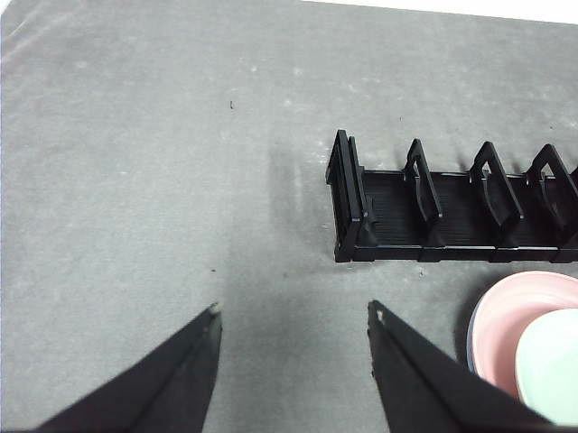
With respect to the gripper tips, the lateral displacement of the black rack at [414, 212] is 13.2 centimetres to the right.
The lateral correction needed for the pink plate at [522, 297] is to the right.
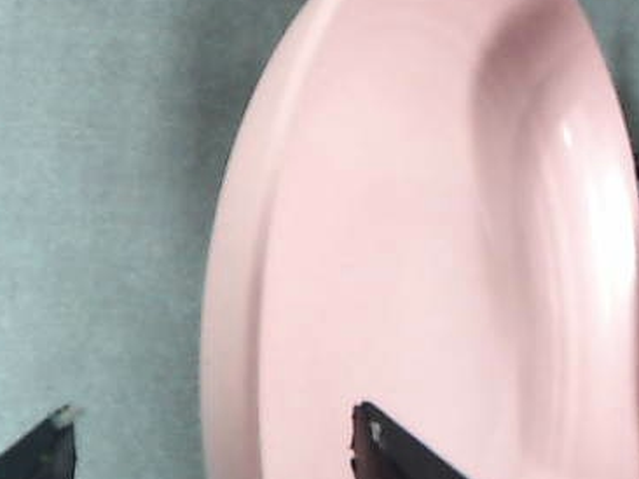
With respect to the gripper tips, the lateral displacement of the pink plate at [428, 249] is 6.0 centimetres to the right.
